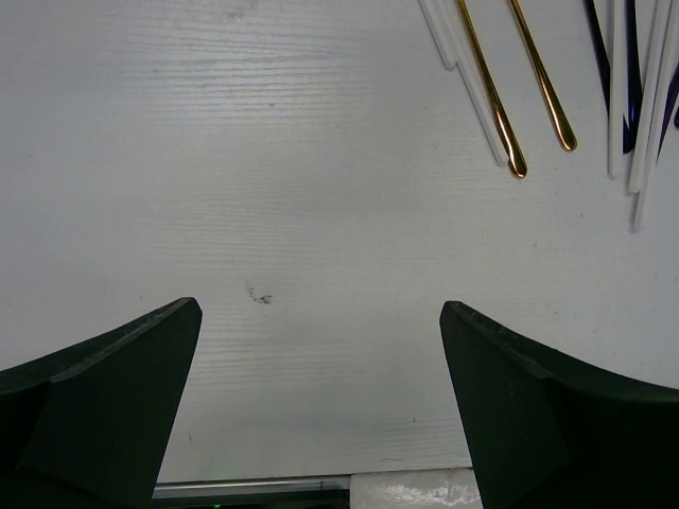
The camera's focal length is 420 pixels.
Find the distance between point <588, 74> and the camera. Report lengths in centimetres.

roughly 28.1 centimeters

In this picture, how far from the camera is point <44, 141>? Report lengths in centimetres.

roughly 26.4 centimeters

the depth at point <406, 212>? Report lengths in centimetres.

roughly 28.6 centimeters

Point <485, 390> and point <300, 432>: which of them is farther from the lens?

point <300, 432>

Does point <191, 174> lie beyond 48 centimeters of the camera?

no

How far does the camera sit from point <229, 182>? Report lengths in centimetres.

roughly 27.5 centimeters

